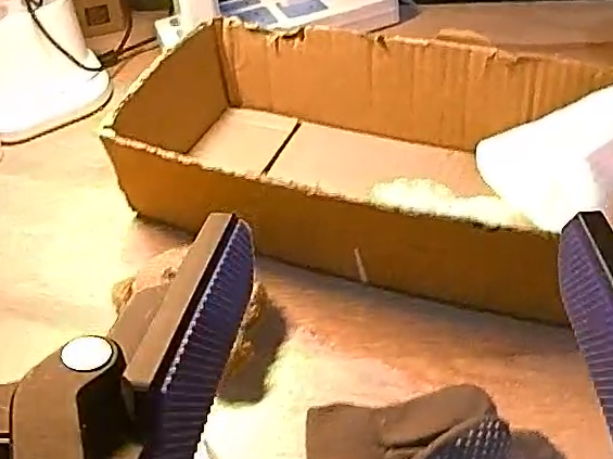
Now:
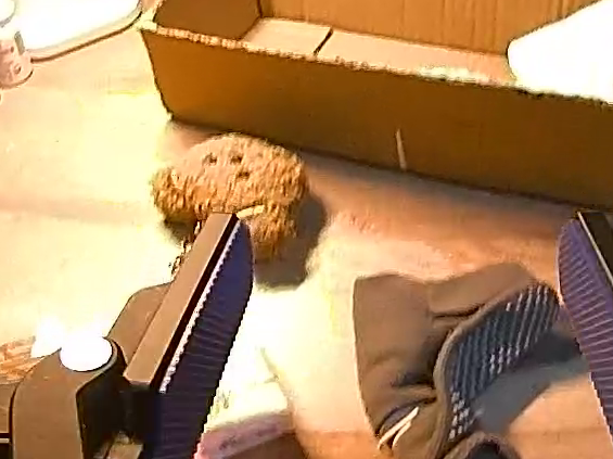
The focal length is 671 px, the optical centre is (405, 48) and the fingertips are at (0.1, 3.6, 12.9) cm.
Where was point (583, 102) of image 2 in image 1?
[540, 234]
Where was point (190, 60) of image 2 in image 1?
[149, 169]
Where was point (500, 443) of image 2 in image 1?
out of view
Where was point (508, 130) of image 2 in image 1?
[465, 256]
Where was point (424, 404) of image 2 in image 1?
out of view
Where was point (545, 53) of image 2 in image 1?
[511, 161]
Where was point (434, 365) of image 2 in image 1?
out of view
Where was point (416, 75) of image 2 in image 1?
[370, 203]
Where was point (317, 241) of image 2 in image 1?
[276, 356]
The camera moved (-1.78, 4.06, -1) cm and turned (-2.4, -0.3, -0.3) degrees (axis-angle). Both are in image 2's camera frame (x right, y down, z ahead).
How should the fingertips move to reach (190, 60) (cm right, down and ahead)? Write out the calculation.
Same point in image 1: (149, 169)
Lens distortion: too large to triangulate
Depth by eye ≈ 32.7 cm
Right of the camera ≈ -10.9 cm
Down from the camera ≈ 0.6 cm
From the fingertips = (right, down, depth) - fingertips = (-10.9, 0.6, 32.7) - (0.1, 3.6, 12.9) = (-11.0, -3.0, 19.8) cm
Between the fingers? no
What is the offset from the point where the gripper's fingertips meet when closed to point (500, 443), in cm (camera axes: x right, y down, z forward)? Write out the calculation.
Same point in image 1: out of view, so can't triangulate
Depth by eye ≈ 17.4 cm
Right of the camera ≈ 2.9 cm
Down from the camera ≈ 11.8 cm
From the fingertips = (right, down, depth) - fingertips = (2.9, 11.8, 17.4) - (0.1, 3.6, 12.9) = (2.8, 8.2, 4.5) cm
Between the fingers? no
